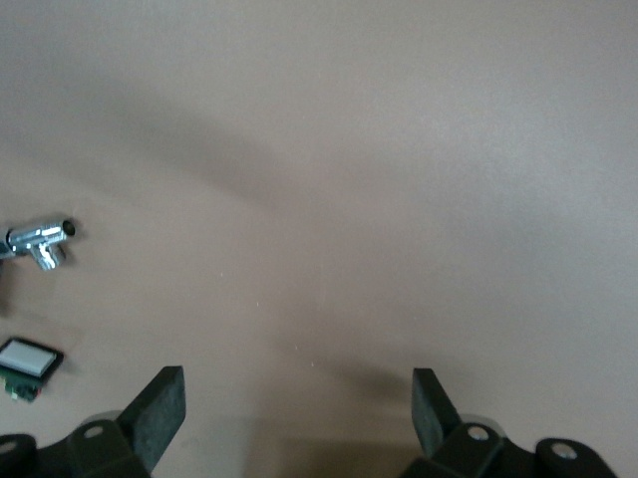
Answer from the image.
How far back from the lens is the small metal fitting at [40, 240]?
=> Roughly 30.6 centimetres.
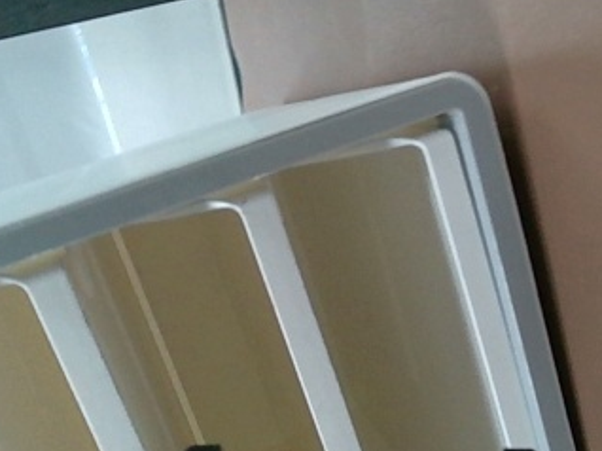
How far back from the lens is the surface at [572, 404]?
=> Roughly 27.8 centimetres.
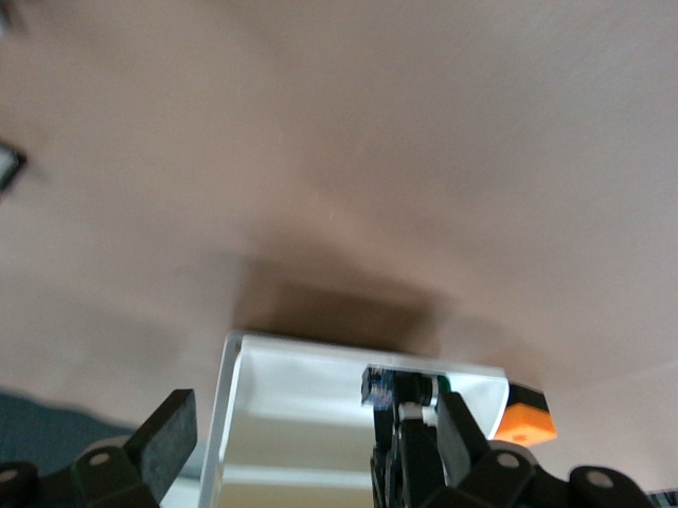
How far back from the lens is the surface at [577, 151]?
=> Roughly 30.3 centimetres.
